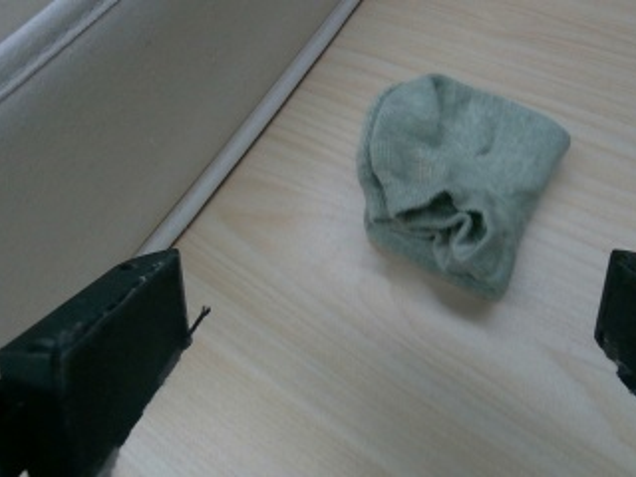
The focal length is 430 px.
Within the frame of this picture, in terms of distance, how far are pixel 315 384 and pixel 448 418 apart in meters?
0.053

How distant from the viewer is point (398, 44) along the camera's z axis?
248mm

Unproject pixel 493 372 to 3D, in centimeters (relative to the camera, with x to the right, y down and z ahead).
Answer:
(6.8, 5.2, 16.2)

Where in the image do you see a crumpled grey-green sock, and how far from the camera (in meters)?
(456, 191), 0.157 meters

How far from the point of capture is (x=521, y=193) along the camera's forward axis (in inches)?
6.67

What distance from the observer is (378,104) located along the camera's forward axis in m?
0.174

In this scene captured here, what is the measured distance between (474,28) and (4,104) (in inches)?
8.94

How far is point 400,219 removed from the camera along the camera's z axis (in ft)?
0.535

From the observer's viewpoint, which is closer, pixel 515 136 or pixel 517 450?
pixel 517 450

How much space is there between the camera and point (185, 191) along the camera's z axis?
0.708 feet

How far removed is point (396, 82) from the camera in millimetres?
236

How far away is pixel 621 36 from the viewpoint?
218 millimetres

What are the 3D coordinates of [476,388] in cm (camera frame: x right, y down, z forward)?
(6.1, 5.8, 16.1)

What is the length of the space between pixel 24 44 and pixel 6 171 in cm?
4.0

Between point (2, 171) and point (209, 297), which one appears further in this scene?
point (209, 297)

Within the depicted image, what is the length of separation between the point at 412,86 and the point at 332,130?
0.063 meters

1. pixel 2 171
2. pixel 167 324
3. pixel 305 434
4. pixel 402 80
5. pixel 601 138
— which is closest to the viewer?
pixel 167 324

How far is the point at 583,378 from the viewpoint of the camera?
0.154m
